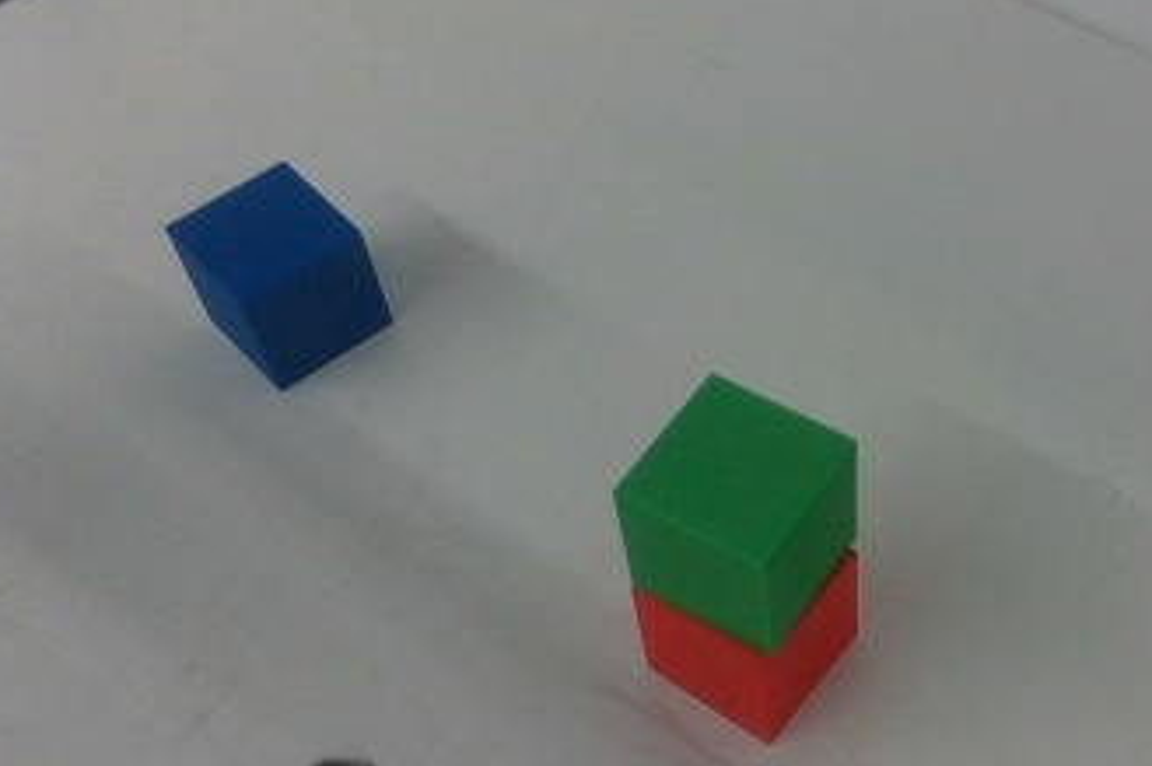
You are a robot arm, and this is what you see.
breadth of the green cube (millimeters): 66
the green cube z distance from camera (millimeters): 431
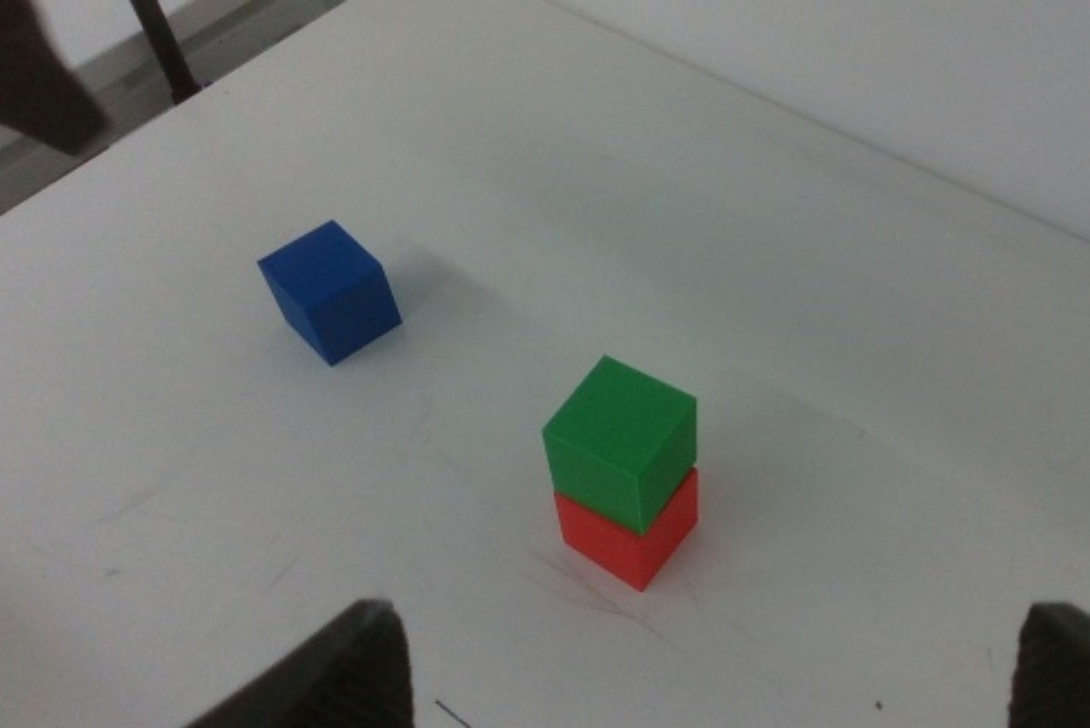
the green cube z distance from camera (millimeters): 432
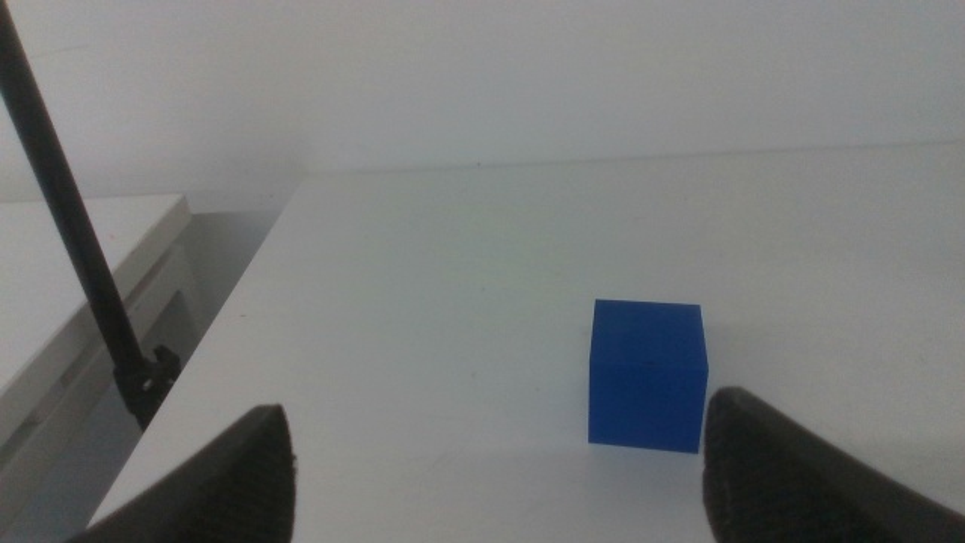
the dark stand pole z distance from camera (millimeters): 452
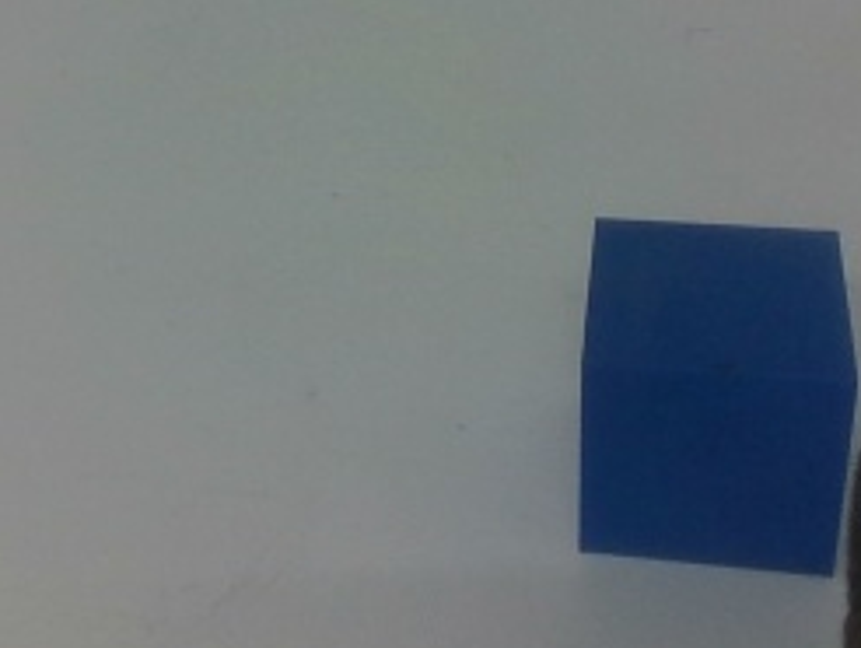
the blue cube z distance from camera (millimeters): 306
